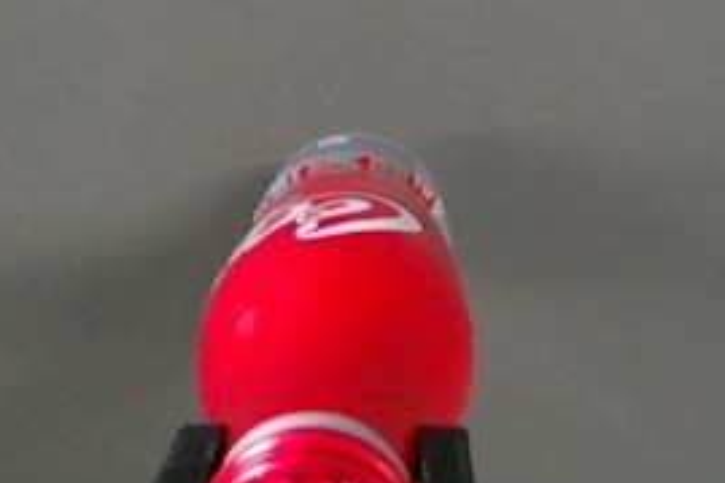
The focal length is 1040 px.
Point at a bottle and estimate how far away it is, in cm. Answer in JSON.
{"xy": [335, 330], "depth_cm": 15.9}
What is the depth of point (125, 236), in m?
0.360
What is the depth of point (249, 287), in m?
0.175
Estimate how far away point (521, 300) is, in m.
0.370
